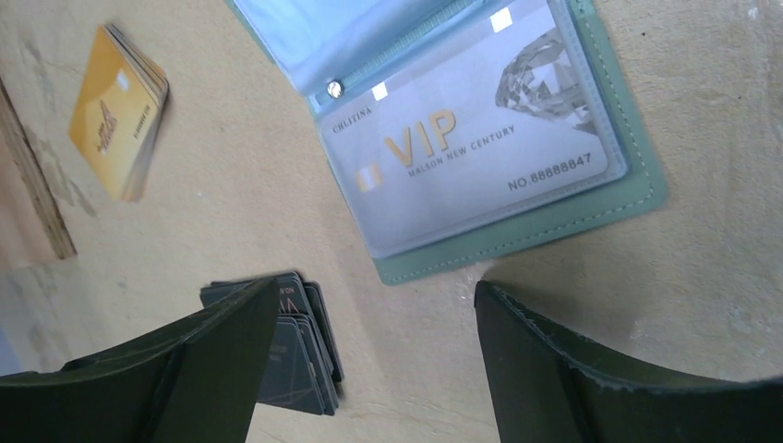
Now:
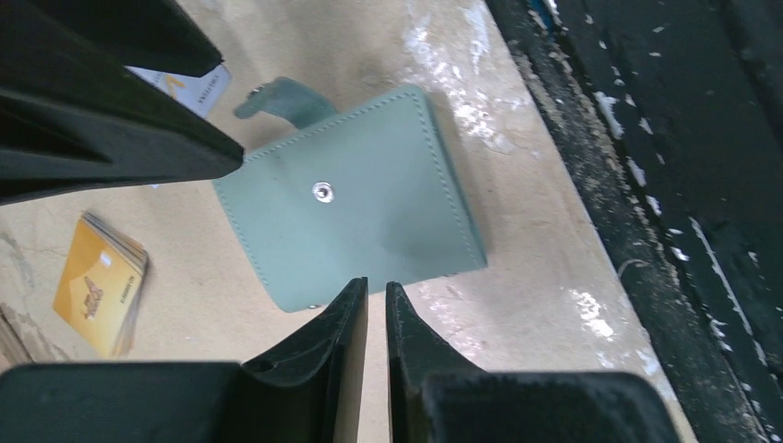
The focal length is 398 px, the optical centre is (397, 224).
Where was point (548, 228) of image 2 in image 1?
[721, 105]
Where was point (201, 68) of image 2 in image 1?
moved
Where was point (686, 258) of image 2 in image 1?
out of view
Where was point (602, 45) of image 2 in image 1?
out of view
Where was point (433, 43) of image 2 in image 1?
out of view
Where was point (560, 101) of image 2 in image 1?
out of view
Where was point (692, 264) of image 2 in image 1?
out of view
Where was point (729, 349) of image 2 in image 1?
out of view
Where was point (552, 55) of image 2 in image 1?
out of view
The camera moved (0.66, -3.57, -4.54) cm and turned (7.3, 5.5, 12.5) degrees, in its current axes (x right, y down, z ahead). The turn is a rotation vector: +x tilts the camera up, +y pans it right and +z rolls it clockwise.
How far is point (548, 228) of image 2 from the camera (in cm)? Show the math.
Match in image 1: (721, 105)
Lens distortion: small
With the camera's turn undone = (721, 105) rotated by (-7.3, -5.5, -12.5) degrees = (628, 108)
Parallax in y = 108 - 228 = -120 px
Pixels from centre = 108 - 224 = -116 px
Depth = (focal length * move down - pixels from centre * move ahead) / parallax = (398 * (-3.57) - (-116) * (-4.54)) / (-120) = (-1420.86 - 526.64) / (-120) = -1947.5 / (-120) = 16.2 cm
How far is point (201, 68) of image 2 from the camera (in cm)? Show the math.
Match in image 1: it moved, so can't triangulate
Depth ≈ 14.7 cm
